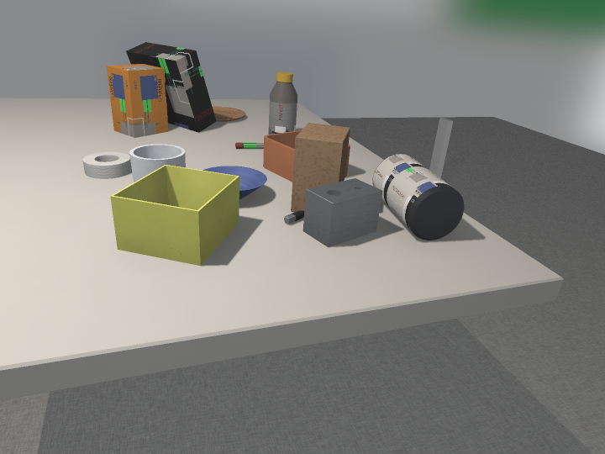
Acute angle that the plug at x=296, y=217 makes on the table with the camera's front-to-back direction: 38 degrees
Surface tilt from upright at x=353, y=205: 0 degrees
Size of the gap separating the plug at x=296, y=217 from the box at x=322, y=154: 0.8 cm
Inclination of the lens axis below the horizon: 26 degrees
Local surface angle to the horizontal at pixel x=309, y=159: 90 degrees
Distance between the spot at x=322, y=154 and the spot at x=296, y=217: 7.9 cm
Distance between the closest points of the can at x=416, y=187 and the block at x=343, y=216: 2.3 cm
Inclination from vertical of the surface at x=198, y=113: 0 degrees
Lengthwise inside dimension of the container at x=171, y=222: 9.7 cm
